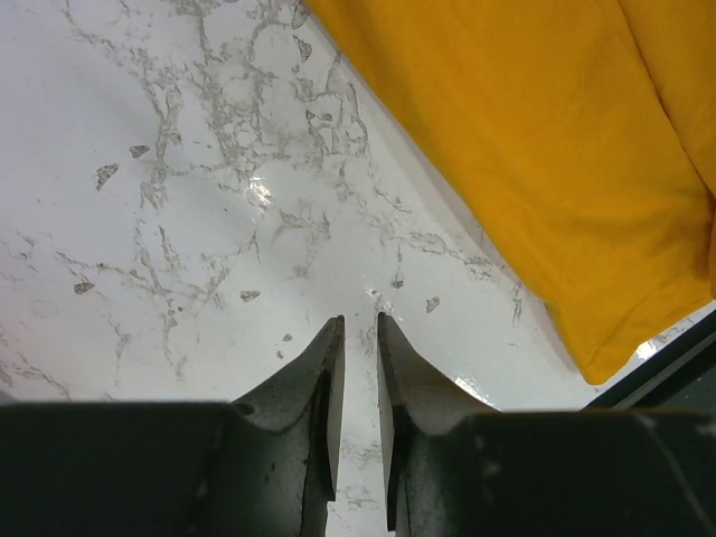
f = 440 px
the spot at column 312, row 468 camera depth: 2.4 inches
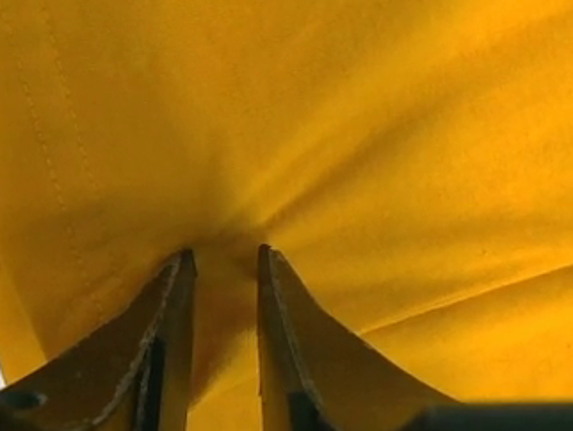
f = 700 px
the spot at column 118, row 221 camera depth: 5.6 inches
